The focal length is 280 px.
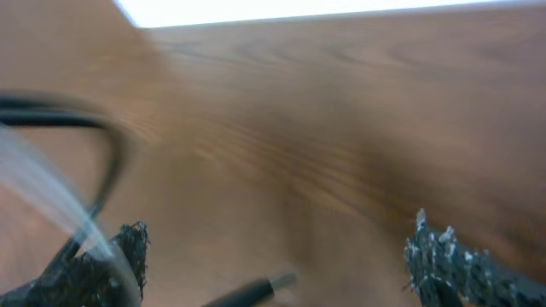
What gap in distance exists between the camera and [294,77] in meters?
0.436

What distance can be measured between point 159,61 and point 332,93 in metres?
0.478

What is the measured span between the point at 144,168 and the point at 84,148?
0.215 meters

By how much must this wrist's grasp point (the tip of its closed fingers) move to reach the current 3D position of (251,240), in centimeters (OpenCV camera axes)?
(-2.1, 6.1, 20.3)

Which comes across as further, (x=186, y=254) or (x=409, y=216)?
(x=186, y=254)

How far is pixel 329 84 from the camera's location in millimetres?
395

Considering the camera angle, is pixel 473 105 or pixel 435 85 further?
pixel 435 85

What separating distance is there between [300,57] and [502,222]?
1.146ft

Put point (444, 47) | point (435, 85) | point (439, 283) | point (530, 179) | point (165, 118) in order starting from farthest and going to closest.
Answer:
point (165, 118), point (444, 47), point (435, 85), point (530, 179), point (439, 283)

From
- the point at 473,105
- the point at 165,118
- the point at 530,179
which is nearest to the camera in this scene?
the point at 530,179

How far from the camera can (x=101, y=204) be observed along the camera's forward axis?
0.433m

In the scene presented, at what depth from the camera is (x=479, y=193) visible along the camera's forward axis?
241mm

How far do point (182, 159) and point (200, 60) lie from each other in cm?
27.1

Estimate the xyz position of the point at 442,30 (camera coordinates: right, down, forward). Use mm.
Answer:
(235, -167, 375)

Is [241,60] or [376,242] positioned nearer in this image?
[376,242]

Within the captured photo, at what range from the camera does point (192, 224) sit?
1.120 feet

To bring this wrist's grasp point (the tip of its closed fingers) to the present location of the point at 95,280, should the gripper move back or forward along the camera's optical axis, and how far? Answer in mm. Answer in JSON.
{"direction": "back", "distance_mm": 23}

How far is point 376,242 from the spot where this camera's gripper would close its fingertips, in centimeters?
18.8

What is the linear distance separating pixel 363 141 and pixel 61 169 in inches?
22.53

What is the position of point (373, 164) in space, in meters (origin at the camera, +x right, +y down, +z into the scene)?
(0.110, 0.013, 0.297)

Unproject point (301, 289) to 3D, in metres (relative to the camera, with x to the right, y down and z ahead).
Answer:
(0.028, 0.125, 0.250)

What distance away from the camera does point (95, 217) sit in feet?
1.382

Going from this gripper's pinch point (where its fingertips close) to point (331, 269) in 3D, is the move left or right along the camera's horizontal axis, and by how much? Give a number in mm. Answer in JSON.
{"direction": "right", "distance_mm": 56}

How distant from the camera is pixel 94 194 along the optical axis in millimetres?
457

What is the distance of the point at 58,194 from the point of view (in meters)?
0.500

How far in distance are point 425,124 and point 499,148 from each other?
0.069m

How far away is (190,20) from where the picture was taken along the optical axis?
2.378ft
